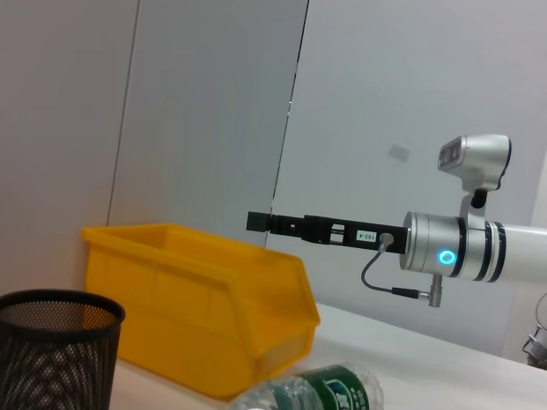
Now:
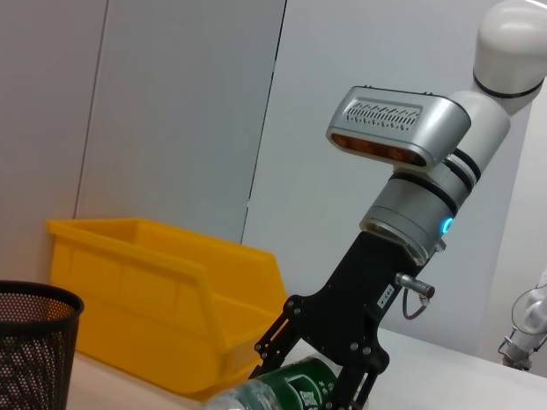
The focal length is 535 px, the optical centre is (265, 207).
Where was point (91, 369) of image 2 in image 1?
[126, 373]
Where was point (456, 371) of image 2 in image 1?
[484, 373]
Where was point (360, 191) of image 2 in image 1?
[384, 193]
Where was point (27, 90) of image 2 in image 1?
[63, 103]
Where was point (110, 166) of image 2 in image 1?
[140, 174]
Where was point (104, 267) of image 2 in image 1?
[138, 273]
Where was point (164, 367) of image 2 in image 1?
[197, 370]
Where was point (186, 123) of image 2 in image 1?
[212, 130]
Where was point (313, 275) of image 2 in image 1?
[337, 277]
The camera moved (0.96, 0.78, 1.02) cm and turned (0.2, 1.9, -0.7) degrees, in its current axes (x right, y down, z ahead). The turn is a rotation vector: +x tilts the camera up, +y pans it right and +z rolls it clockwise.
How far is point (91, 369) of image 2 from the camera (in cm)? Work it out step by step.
In image 1: (126, 373)
Lens distortion: small
Corrected for the turn = (126, 373) rotated by (-0.2, -1.9, 0.7) degrees = (105, 375)
Shift in x = 105 - 91 = 14 px
Pixels from centre = 105 - 265 = -160 px
Depth = (focal length * move right - pixels from centre * move ahead) / shift = (535 * 0.96 - (-160) * 1.02) / 14 = (513.6 - (-163.2)) / 14 = 676.8 / 14 = 48.3 cm
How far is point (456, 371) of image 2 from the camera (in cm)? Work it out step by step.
In image 1: (484, 373)
Lens distortion: small
Corrected for the turn = (484, 373) rotated by (-0.2, -1.9, 0.7) degrees = (462, 375)
Shift in x = 462 - 456 = 6 px, too small to triangulate
Depth: about 67.7 cm
